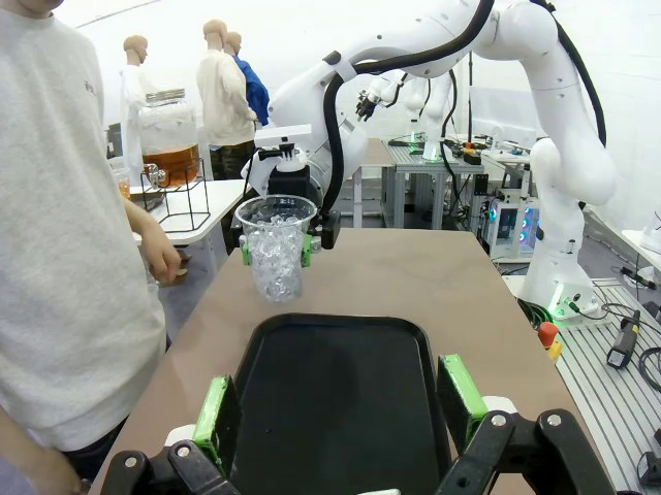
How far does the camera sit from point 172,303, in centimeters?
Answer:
214.7
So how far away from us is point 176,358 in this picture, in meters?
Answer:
0.515
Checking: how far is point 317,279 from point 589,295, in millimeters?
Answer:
666
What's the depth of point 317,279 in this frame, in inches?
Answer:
28.5
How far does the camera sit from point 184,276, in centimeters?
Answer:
243.0
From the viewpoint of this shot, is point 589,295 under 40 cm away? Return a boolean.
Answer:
False
